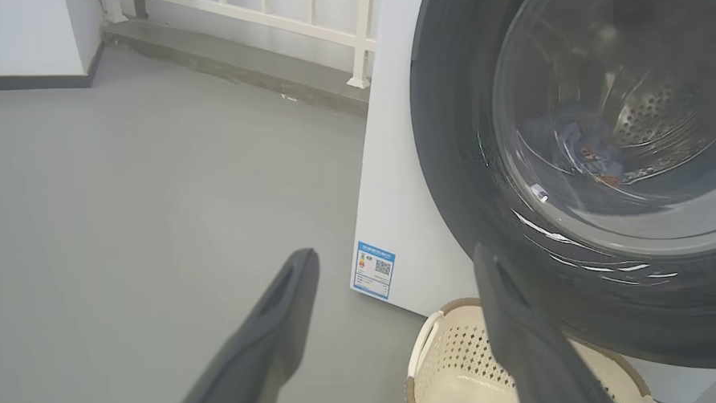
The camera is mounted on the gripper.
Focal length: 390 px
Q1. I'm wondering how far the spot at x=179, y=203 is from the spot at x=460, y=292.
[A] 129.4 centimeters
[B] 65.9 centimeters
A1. B

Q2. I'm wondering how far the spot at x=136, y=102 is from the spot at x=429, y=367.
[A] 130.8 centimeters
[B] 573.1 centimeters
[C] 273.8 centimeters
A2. A

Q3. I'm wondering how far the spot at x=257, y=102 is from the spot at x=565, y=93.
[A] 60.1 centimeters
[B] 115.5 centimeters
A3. B

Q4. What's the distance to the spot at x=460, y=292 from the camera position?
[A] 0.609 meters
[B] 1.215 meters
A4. A

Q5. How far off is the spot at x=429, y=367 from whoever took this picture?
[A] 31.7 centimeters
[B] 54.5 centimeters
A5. B

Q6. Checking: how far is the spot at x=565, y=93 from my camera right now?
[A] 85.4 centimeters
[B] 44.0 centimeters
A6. B

